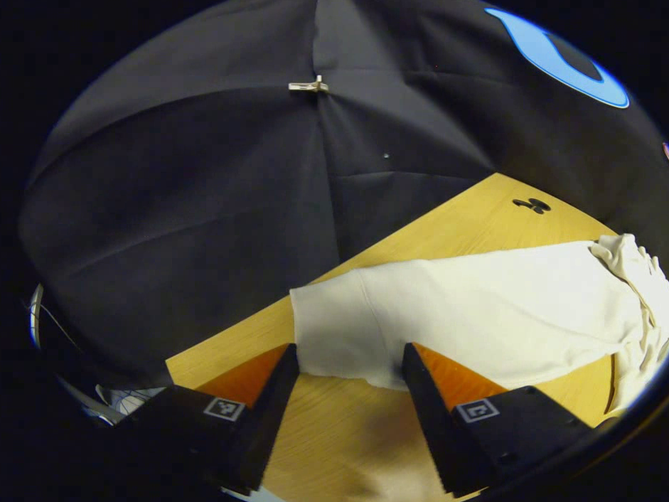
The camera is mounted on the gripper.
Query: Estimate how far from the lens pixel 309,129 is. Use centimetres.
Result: 48.0 centimetres
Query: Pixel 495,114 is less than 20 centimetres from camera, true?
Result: No
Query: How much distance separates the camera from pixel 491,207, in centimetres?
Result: 31.7 centimetres
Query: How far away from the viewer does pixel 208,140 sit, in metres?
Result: 0.373 metres
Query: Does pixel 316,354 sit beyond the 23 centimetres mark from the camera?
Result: No
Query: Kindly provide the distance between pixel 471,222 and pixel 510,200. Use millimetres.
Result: 176 millimetres
